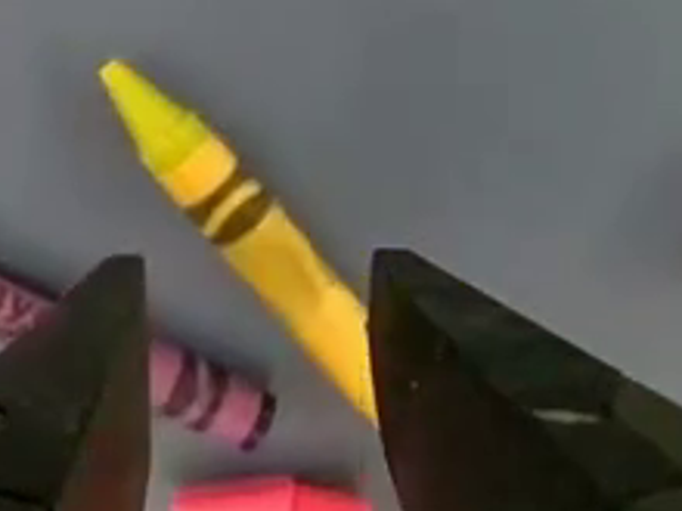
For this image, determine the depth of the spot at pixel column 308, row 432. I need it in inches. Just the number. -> 5.3
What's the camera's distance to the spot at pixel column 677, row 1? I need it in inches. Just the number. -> 4.5
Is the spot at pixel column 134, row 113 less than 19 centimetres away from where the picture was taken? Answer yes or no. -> Yes
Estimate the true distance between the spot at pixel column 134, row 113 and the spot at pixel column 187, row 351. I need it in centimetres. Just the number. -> 3.3
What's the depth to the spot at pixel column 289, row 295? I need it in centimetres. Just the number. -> 11.8
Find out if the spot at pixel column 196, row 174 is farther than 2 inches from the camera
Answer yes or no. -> Yes
